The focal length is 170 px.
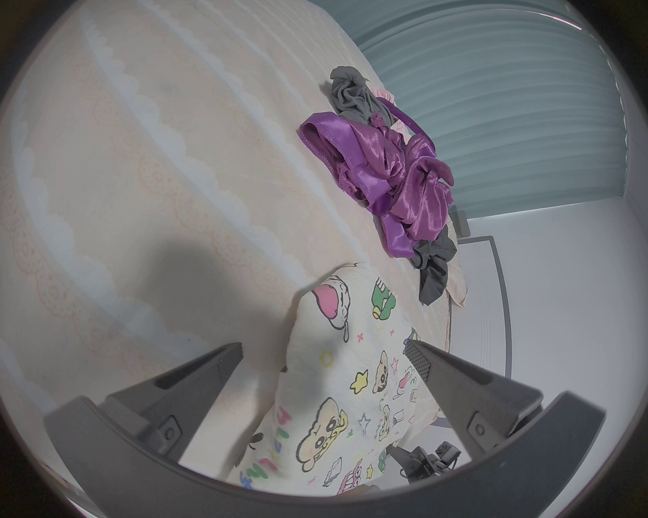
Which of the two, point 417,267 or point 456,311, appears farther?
point 456,311

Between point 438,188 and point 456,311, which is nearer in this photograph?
point 438,188

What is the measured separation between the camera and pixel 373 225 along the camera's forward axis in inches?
9.42

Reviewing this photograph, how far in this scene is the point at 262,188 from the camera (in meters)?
0.111

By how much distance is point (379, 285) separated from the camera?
0.550 feet

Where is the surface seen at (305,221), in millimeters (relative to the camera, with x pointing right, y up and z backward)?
(-15, 31, -139)

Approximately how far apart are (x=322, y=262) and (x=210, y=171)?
10.6cm

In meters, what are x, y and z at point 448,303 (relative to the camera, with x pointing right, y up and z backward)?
(0.901, -0.317, -1.083)

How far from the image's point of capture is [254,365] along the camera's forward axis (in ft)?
0.303

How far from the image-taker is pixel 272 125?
12.1cm

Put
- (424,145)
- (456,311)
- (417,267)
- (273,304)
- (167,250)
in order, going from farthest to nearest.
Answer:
(456,311), (417,267), (424,145), (273,304), (167,250)

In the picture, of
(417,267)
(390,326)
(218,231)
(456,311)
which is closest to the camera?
(218,231)

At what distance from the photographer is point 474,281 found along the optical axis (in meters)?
1.078

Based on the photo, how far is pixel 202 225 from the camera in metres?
0.081

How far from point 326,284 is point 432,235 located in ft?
0.774

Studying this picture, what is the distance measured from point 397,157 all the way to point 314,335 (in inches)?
8.46

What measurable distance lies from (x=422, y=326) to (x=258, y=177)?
19.19 inches

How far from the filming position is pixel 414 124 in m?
0.272

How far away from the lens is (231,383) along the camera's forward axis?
79 mm

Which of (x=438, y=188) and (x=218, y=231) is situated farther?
(x=438, y=188)

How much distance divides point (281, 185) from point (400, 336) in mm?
211

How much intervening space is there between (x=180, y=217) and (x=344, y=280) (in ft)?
0.384

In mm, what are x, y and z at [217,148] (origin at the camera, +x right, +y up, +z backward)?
(-66, 69, -87)
